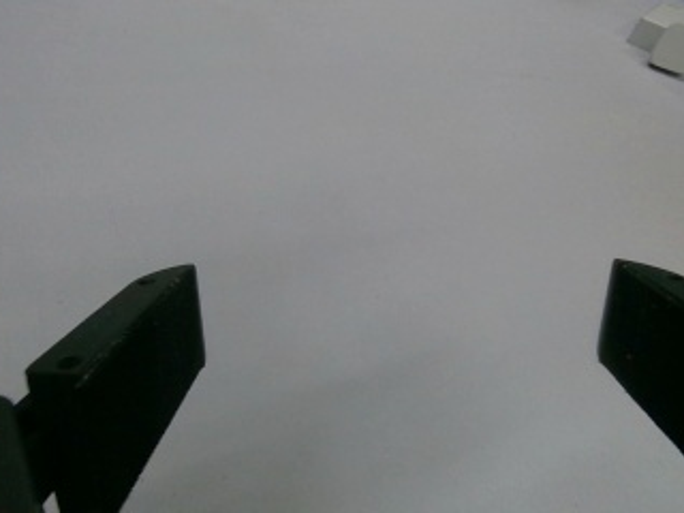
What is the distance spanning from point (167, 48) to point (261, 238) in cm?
17.0

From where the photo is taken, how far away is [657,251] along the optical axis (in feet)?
0.77

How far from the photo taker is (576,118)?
316 mm

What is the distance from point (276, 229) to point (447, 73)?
0.669 ft

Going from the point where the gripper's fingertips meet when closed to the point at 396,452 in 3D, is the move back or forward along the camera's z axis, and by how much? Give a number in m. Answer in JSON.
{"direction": "forward", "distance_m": 0.033}

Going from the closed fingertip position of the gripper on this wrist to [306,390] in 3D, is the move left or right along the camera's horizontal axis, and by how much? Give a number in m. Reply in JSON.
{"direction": "left", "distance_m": 0.024}

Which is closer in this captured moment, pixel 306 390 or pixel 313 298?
pixel 306 390

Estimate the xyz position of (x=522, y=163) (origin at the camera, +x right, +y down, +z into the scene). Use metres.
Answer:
(0.105, -0.054, 0.267)

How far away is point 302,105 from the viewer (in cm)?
27.0

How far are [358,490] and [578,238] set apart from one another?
0.17 m

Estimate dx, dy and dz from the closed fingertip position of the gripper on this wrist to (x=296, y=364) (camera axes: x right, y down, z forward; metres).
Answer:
(-0.028, 0.030, 0.047)

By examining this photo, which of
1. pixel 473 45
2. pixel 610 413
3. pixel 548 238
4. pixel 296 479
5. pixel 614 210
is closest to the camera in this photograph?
pixel 296 479

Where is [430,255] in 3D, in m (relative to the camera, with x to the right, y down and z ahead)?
(0.039, -0.001, 0.205)

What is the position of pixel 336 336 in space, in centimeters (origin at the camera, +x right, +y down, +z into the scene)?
(-0.2, 2.9, 17.1)

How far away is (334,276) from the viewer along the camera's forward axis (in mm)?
189

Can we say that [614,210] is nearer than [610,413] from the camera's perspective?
No

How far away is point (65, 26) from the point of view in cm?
28.5

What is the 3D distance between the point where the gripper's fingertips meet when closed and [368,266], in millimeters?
83

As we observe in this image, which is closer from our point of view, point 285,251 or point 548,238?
point 285,251

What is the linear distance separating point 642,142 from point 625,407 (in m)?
0.22

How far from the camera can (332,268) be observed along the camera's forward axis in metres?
0.19

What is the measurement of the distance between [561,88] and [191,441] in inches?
13.64

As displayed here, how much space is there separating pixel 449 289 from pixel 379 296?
31 millimetres

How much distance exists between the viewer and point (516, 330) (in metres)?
0.18

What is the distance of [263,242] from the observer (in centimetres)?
19.5

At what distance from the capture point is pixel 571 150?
0.938ft

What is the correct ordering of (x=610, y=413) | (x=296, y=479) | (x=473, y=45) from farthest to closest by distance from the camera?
1. (x=473, y=45)
2. (x=610, y=413)
3. (x=296, y=479)
